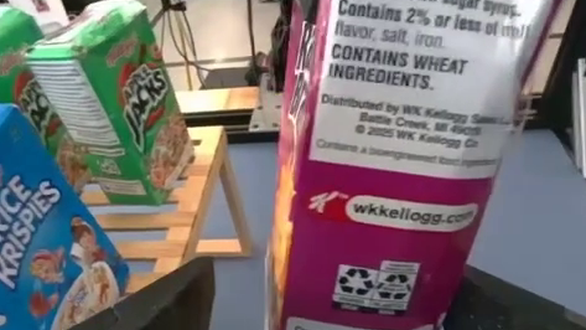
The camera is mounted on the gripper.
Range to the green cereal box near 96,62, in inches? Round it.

Estimated at 9 in.

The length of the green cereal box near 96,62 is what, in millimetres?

It comes to about 123 mm.

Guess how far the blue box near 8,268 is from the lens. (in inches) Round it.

It's roughly 6 in from the lens.

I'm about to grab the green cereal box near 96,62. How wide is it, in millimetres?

About 77 mm across.

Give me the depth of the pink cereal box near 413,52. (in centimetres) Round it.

Maybe 7 cm.

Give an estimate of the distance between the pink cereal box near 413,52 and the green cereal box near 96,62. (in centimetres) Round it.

Straight line: 21 cm.

